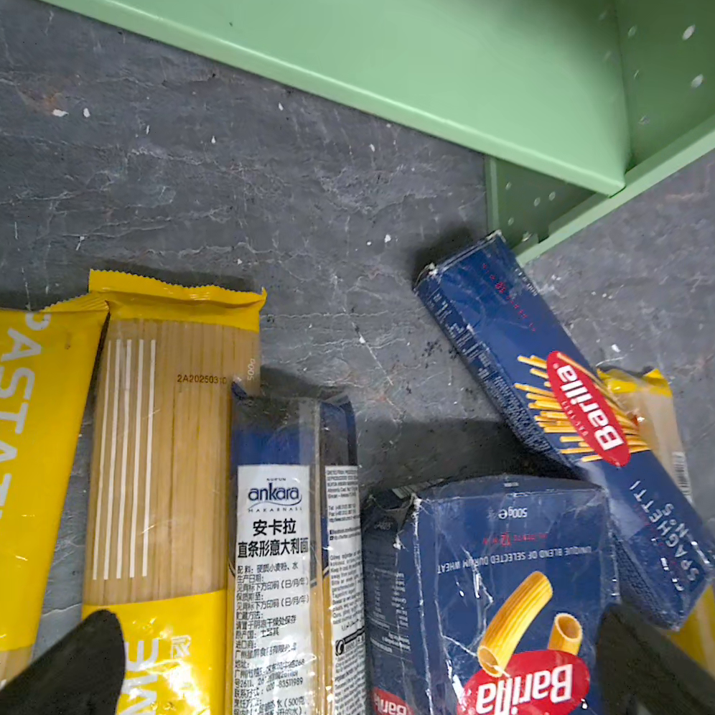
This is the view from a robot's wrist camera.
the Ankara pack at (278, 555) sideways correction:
Left: 4 centimeters
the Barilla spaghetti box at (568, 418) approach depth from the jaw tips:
21 centimeters
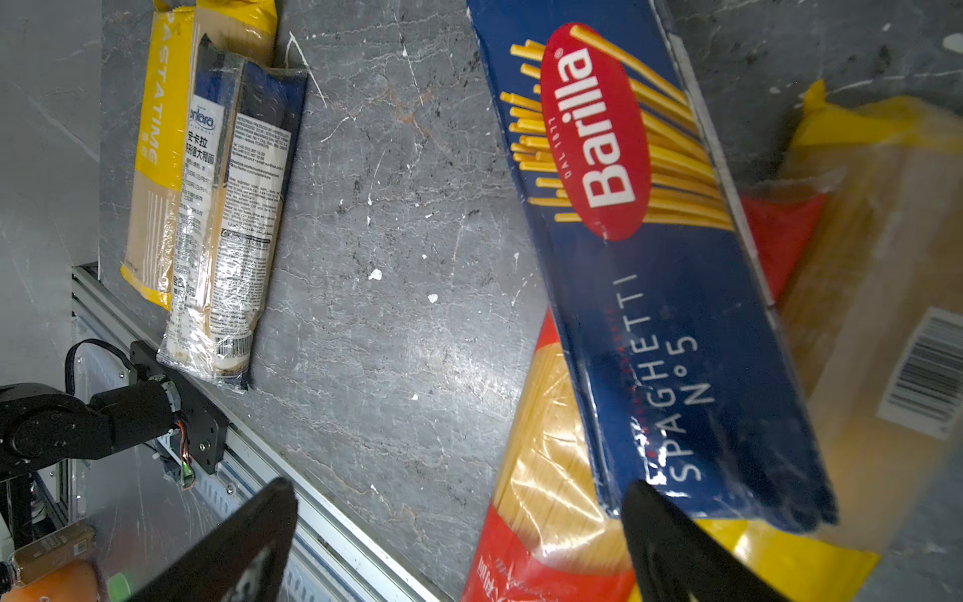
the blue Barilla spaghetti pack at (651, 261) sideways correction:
Right: 7 centimeters
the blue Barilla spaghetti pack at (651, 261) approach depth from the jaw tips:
5 centimeters
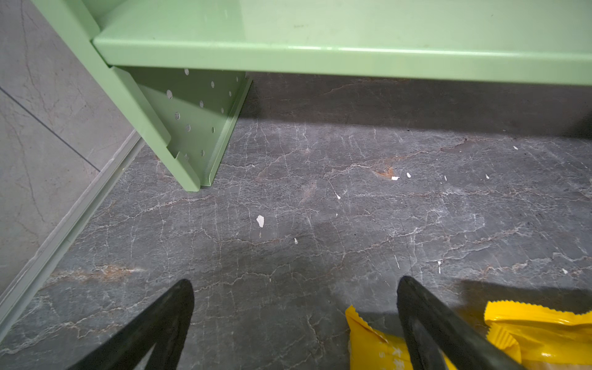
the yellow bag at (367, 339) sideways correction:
Right: 4 centimeters
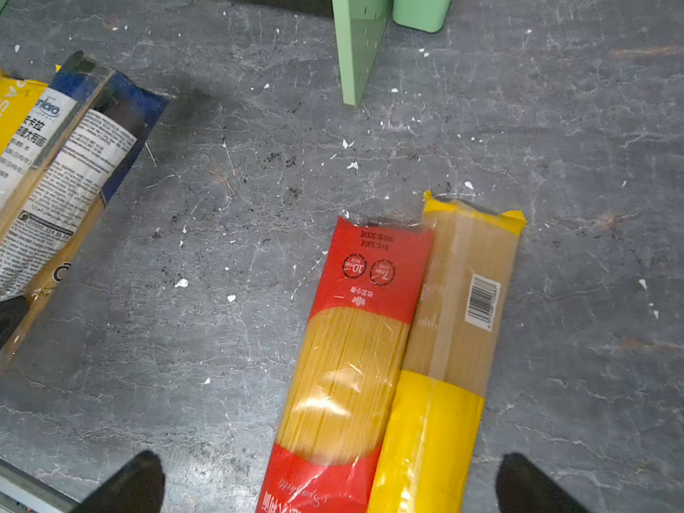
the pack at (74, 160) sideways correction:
Left: 19 centimeters
